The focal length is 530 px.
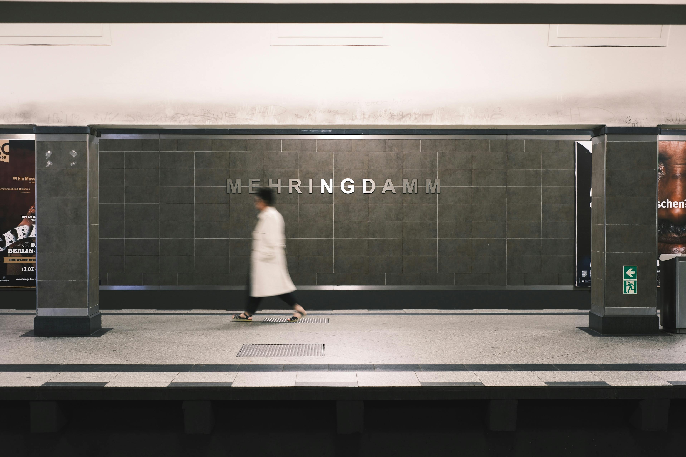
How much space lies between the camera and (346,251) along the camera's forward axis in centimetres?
894

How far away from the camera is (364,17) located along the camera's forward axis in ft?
16.9

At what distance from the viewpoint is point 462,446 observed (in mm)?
4617

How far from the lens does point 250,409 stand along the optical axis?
471 centimetres

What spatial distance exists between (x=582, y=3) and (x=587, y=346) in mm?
3536

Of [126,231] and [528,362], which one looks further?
[126,231]

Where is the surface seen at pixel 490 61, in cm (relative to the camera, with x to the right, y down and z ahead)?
(176, -199, 629)

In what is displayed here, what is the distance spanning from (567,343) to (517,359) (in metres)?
1.10

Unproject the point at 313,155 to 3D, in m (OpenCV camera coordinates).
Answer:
(-0.50, -1.21, 8.84)

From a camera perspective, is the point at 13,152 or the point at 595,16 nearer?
the point at 595,16

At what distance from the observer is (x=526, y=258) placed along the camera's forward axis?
896cm

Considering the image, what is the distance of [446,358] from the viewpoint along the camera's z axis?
5.19 m

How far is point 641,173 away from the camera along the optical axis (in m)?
6.42

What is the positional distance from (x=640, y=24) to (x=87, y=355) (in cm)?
667

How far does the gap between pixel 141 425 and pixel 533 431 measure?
11.2 ft

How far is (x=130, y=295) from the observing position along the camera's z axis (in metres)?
8.84

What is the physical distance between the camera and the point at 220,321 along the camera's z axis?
739 cm

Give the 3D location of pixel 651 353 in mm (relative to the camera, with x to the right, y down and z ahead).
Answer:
(3175, 1282, 5449)

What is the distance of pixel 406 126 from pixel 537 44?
5.87 feet

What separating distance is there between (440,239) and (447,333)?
8.69 feet

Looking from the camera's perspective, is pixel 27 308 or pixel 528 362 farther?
pixel 27 308
